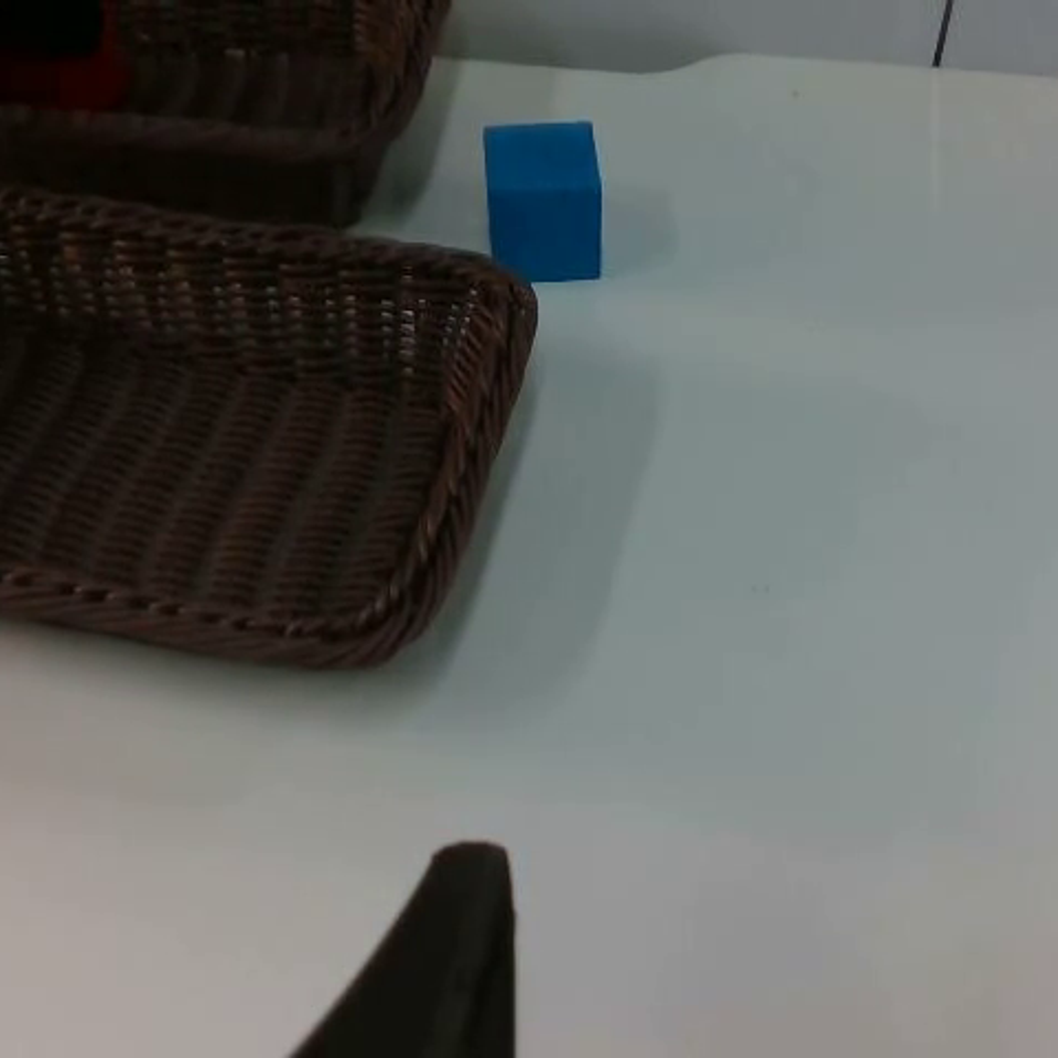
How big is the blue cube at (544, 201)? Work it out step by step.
True span ≈ 6.6 cm
Edges: (541, 125), (548, 281)
Span in pixels = sqrt((548 - 541)^2 + (281 - 125)^2) = 156 px
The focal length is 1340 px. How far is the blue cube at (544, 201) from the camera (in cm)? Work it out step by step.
Depth = focal length * true span / span in pixels = 1340 * 6.6 / 156 = 56.7 cm
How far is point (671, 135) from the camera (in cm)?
68.0
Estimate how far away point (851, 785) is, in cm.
43.7
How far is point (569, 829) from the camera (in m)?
0.427
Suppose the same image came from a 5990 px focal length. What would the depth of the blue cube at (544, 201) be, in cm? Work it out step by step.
Depth = focal length * true span / span in pixels = 5990 * 6.6 / 156 = 253.4 cm
